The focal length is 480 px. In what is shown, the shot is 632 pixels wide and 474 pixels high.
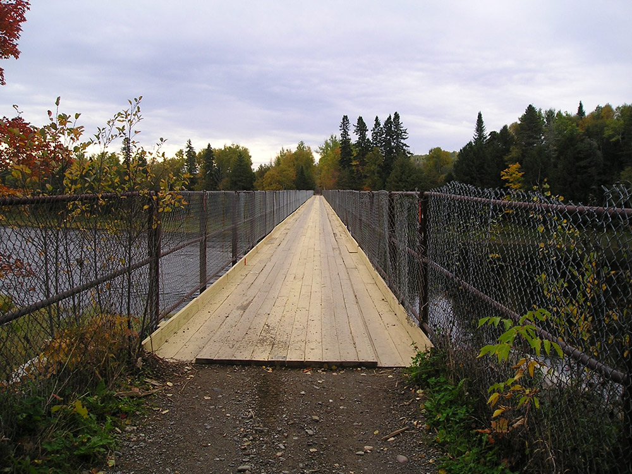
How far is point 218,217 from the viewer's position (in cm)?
760

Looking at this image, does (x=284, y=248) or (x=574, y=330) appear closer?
(x=574, y=330)

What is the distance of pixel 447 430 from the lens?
2.89 m

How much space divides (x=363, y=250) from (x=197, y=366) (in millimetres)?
7188

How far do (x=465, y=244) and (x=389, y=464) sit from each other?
166 cm

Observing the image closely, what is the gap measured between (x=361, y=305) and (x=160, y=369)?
2971 mm

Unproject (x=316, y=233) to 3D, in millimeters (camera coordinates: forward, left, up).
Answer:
(16141, -11, 117)

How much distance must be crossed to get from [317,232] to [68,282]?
44.1 ft

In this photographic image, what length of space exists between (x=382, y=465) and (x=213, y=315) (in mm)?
3255

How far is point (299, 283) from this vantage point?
296 inches

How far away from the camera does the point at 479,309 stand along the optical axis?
11.2 ft

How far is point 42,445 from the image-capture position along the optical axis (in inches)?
94.8

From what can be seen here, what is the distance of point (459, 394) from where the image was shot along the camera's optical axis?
125 inches

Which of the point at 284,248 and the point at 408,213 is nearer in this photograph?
the point at 408,213

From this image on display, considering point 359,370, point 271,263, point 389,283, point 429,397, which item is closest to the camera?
point 429,397

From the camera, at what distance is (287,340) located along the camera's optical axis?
15.4 ft

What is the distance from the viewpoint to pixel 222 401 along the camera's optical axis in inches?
136

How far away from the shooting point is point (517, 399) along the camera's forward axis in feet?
8.27

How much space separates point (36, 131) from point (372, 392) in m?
2.90

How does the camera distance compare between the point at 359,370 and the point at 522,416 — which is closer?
the point at 522,416

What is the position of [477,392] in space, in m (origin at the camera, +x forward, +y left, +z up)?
(3.04, -1.02, -0.98)

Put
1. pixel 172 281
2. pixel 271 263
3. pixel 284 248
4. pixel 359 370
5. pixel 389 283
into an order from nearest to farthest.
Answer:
pixel 359 370
pixel 172 281
pixel 389 283
pixel 271 263
pixel 284 248

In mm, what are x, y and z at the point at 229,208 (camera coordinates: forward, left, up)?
(8523, 1542, 499)
